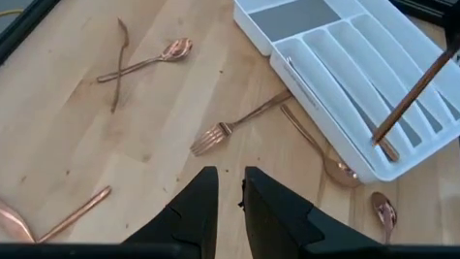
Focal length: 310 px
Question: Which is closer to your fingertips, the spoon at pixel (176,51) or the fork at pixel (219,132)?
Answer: the fork

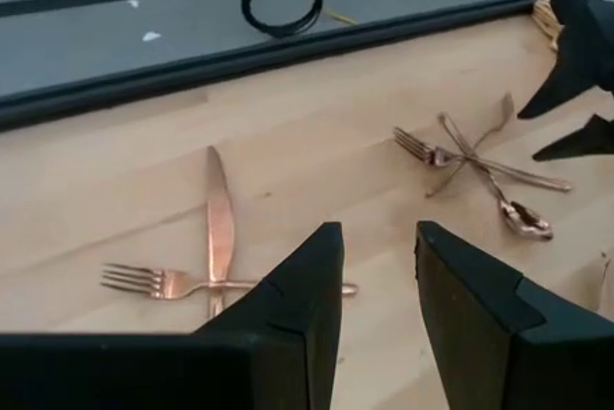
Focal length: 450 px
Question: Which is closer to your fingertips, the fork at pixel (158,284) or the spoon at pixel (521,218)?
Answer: the fork

